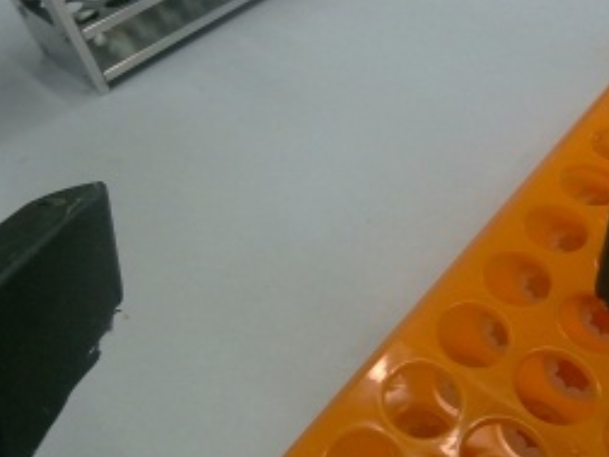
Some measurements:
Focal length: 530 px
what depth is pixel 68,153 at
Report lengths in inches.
Maybe 12.1in.
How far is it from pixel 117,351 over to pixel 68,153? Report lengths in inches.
approx 5.8in
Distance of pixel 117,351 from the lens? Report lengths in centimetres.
Roughly 21.3cm from the viewpoint.
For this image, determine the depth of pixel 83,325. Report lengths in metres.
It's about 0.080m away.
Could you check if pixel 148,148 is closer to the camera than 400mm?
yes
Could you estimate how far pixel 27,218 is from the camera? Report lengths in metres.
Roughly 0.077m.
